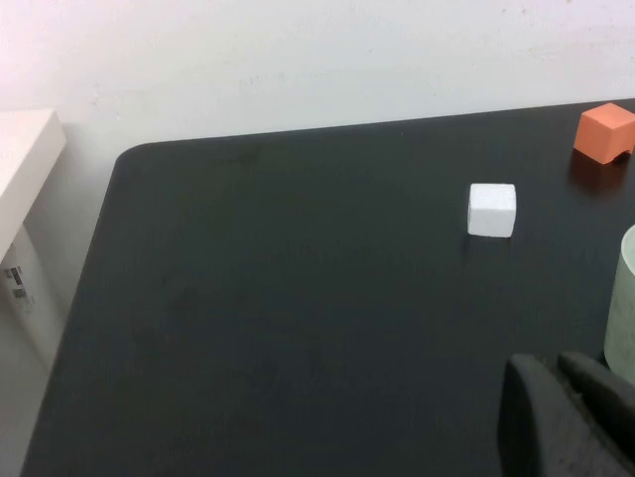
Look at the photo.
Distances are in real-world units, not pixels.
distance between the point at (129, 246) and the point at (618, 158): 44.4 centimeters
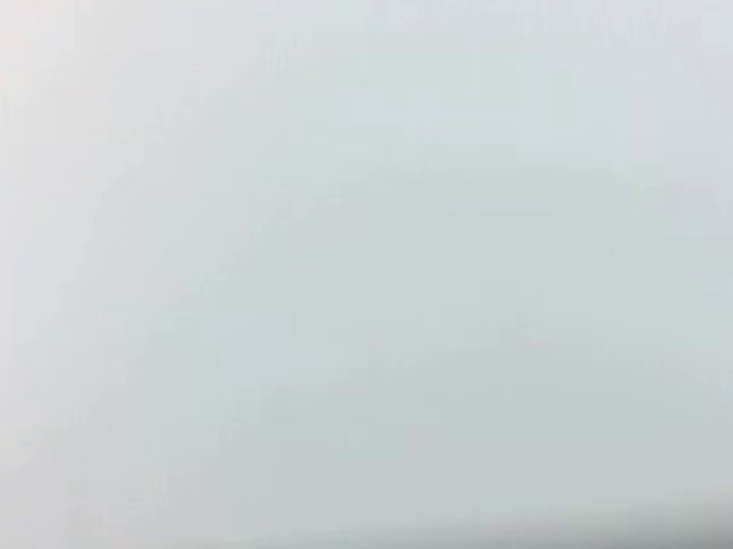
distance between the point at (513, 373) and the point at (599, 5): 16.8 centimeters
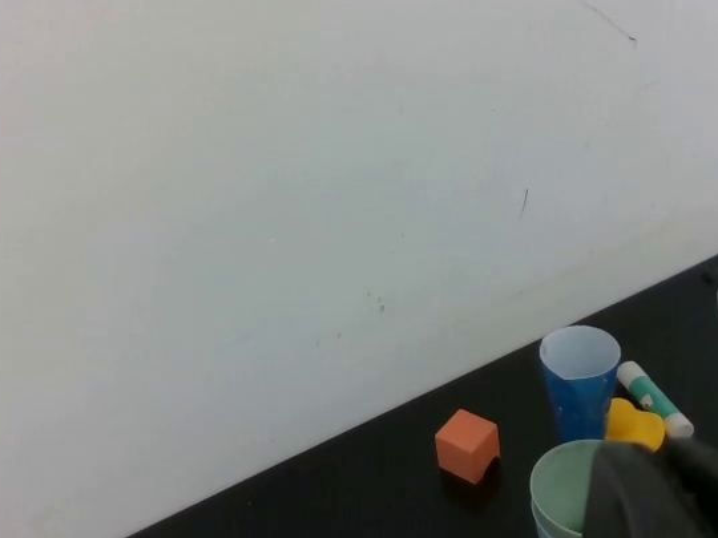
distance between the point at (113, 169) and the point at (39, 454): 22.7 centimeters
